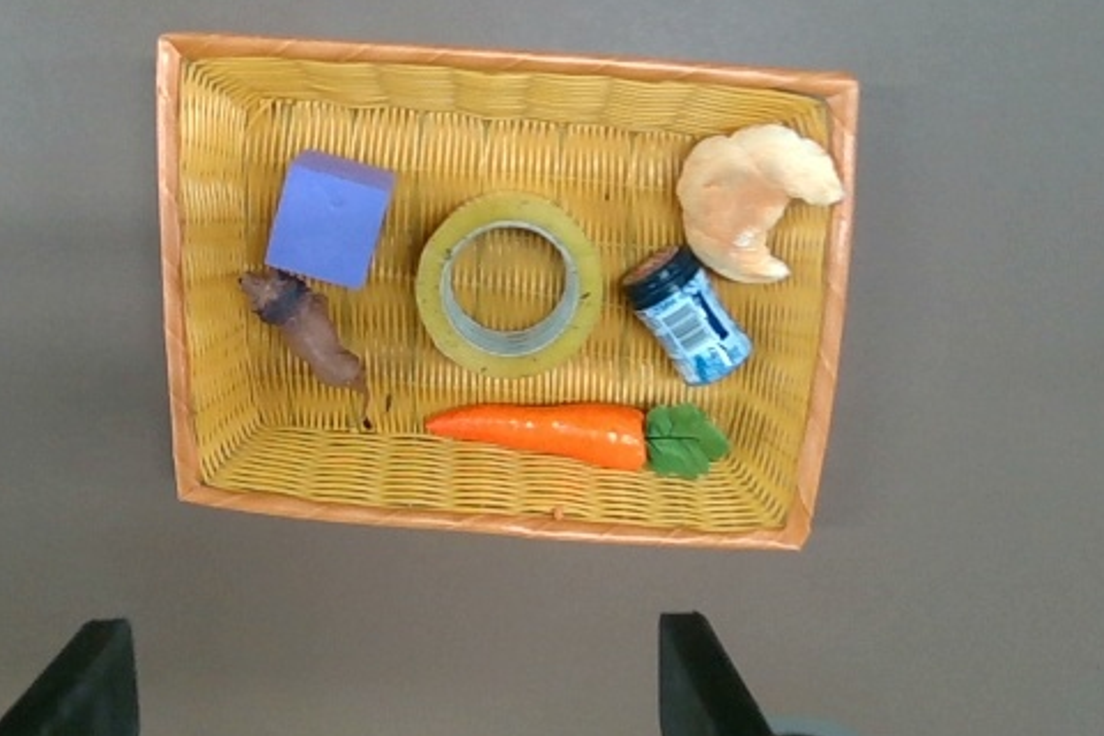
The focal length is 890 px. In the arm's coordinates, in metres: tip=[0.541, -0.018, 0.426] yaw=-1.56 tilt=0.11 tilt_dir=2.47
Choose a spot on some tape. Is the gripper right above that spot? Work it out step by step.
Tape: pixel (491, 353)
Spot straight below the gripper: (480, 267)
Error right in the image: about 0.007 m
Error up in the image: about -0.047 m
Image right, in the arm's axes = (cos(yaw), sin(yaw)) = (cos(-1.56), sin(-1.56)) = (0.011, -1.000)
Image up, in the arm's axes = (-sin(yaw), cos(yaw)) = (1.000, 0.011)
Move = error right * image right + error up * image up = 0.007 * (0.011, -1.000) + (-0.047) * (1.000, 0.011) = (-0.047, -0.008) m
New position = tip + move = (0.541, -0.018) + (-0.047, -0.008) = (0.494, -0.026) m
Length of the move = sqrt((-0.047)^2 + (-0.008)^2) = 0.048 m
Lined up (within 0.02 m)? 0.048 >= 0.02, so no
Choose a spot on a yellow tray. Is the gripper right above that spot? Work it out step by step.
Yellow tray: pixel (594, 134)
Spot straight below the gripper: (480, 267)
Error right in the image: about 0.072 m
Error up in the image: about 0.084 m
Image right, in the arm's axes = (cos(yaw), sin(yaw)) = (cos(-1.56), sin(-1.56)) = (0.011, -1.000)
Image up, in the arm's axes = (-sin(yaw), cos(yaw)) = (1.000, 0.011)
Move = error right * image right + error up * image up = 0.072 * (0.011, -1.000) + 0.084 * (1.000, 0.011) = (0.085, -0.071) m
New position = tip + move = (0.541, -0.018) + (0.085, -0.071) = (0.626, -0.089) m
Length of the move = sqrt(0.085^2 + (-0.071)^2) = 0.111 m
Lined up (within 0.02 m)? 0.111 >= 0.02, so no
